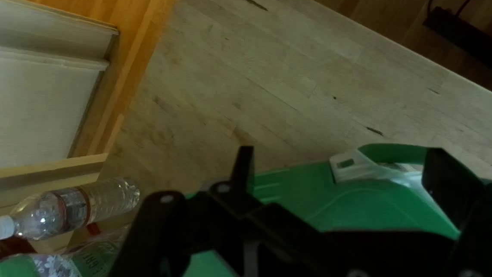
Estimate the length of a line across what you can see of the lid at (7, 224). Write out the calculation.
Actual span ≈ 2.7 cm
Opposite edges: (7, 215), (7, 237)
Apparent span = 237 - 215 = 22 px
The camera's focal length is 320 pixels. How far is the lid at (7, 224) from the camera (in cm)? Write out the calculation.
Depth = focal length · actual span / apparent span = 320 · 2.7 / 22 = 39.3 cm
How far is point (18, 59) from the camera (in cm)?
142.8
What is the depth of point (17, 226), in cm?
40.1
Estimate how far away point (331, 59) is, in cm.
41.4
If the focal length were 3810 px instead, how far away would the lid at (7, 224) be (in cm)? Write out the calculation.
Depth = focal length · actual span / apparent span = 3810 · 2.7 / 22 = 467.6 cm
